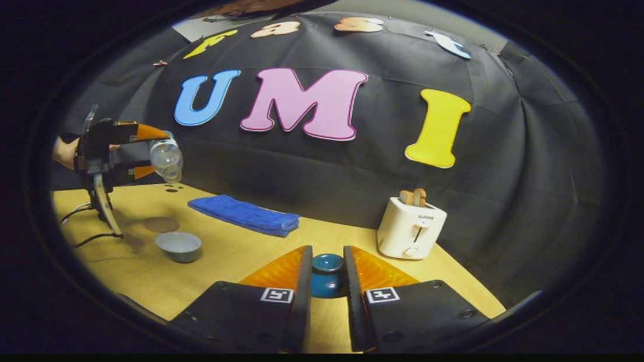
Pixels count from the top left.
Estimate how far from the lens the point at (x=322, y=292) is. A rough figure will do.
10 centimetres

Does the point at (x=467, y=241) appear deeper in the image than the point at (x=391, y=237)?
Yes

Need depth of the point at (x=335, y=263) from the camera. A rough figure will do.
12 centimetres

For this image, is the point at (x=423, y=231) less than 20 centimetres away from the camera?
No

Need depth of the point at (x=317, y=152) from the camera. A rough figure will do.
55 centimetres

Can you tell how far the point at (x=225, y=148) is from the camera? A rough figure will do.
61 centimetres

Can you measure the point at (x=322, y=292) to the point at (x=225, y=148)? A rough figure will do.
66 centimetres

